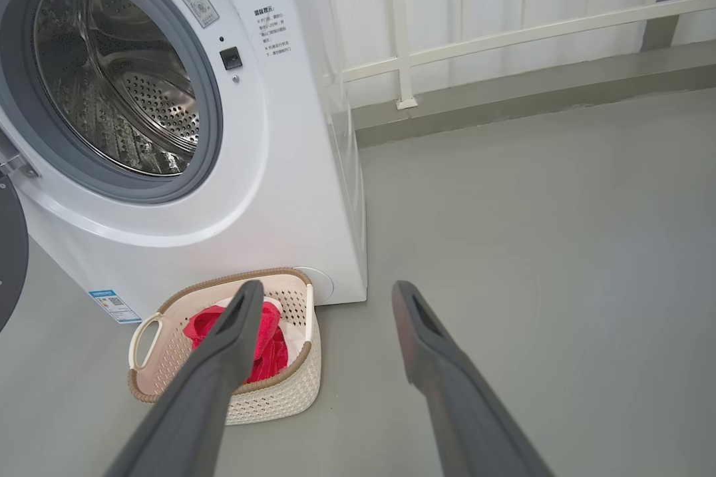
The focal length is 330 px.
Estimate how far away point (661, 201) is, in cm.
63.9
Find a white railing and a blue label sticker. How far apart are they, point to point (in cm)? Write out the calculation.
White railing: at (570, 25), depth ≈ 103.3 cm
Blue label sticker: at (106, 298), depth ≈ 71.3 cm
Gap across the image ≈ 154.2 cm
Depth gap = 103.3 - 71.3 = 32.0 cm
Total distance = sqrt(gap across the image^2 + depth gap^2) = sqrt(154.2^2 + 32.0^2) = 157.5 cm
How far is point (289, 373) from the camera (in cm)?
42.0
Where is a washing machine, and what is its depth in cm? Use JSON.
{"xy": [79, 138], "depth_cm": 56.1}
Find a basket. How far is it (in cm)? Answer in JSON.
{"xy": [268, 399], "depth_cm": 44.9}
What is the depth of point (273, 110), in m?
0.410
